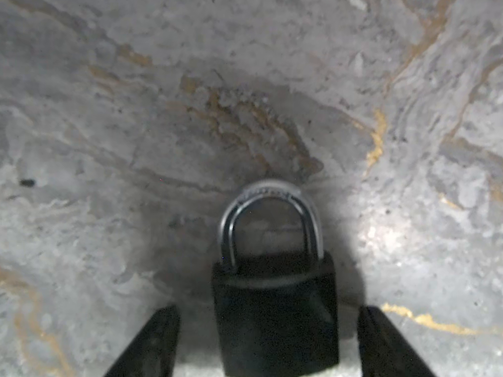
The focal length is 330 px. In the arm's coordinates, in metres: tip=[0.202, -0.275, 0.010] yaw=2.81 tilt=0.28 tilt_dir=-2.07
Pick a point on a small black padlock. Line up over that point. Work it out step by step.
Small black padlock: pixel (275, 320)
Going straight down, the gripper lands at: (266, 331)
Error right in the picture ~ 0.002 m
Error up in the picture ~ 0.010 m
Picture right, in the arm's axes = (cos(yaw), sin(yaw)) = (cos(2.81), sin(2.81)) = (-0.946, 0.326)
Picture up, in the arm's axes = (-sin(yaw), cos(yaw)) = (-0.326, -0.946)
Move = error right * picture right + error up * picture up = 0.002 * (-0.946, 0.326) + 0.010 * (-0.326, -0.946) = (-0.005, -0.009) m
Goal = tip + move = (0.202, -0.275) + (-0.005, -0.009) = (0.197, -0.284) m
Length of the move = sqrt((-0.005)**2 + (-0.009)**2) = 0.010 m
Lined up to begin with (within 0.02 m)? 0.010 < 0.02, so yes
